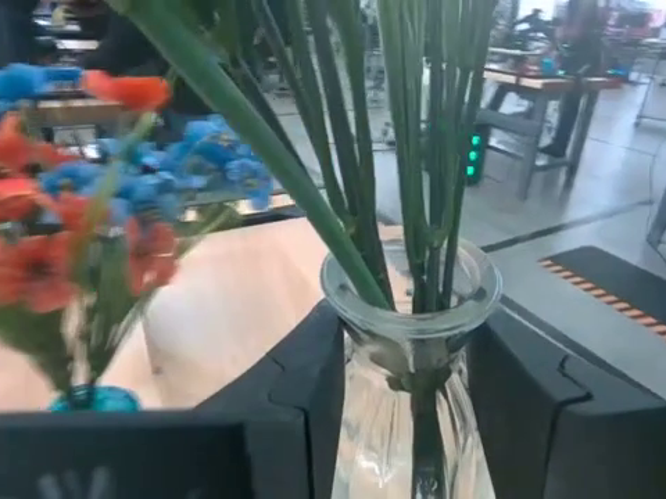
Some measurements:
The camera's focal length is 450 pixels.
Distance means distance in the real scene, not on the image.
Distance from point (602, 265) to point (602, 244)?
roughly 0.7 feet
How distant is point (655, 291) from point (326, 416)?
roughly 9.1 feet
What is the distance between the camera and point (522, 114)?
roughly 10.0 feet
Let me check the distance from point (522, 114) to point (659, 112).
roughly 5.0 feet
If I'm looking through this camera, how far away is point (260, 374)?
roughly 0.2 feet
Tell me how far into the scene point (659, 112) sits, measured from the camera.
roughly 11.6 feet
From where this photo was taken, how far away is point (602, 265)?
roughly 8.1 feet
